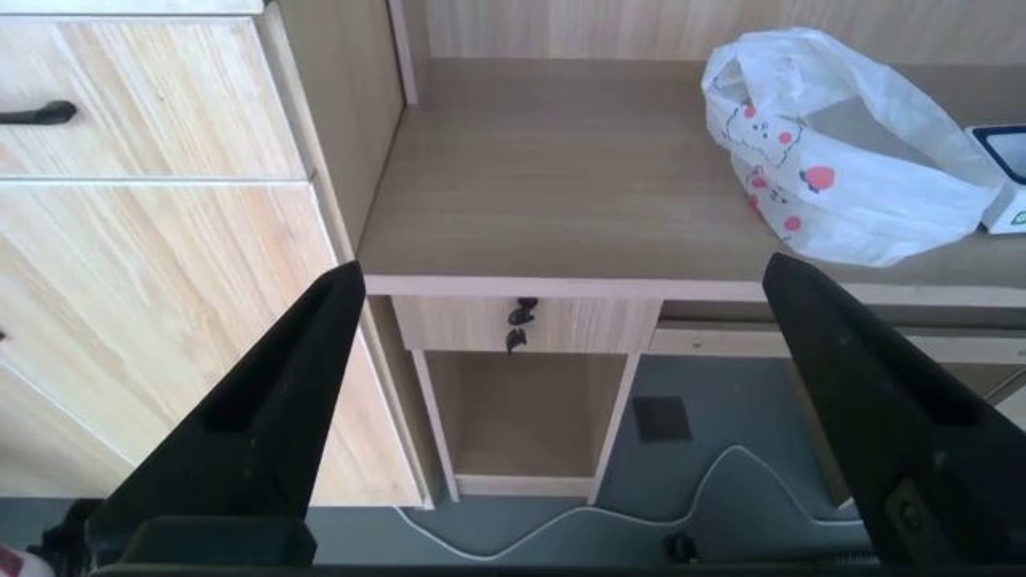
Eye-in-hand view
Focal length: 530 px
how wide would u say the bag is Around 317 mm across.
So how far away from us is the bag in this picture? The bag sits about 496 mm away.
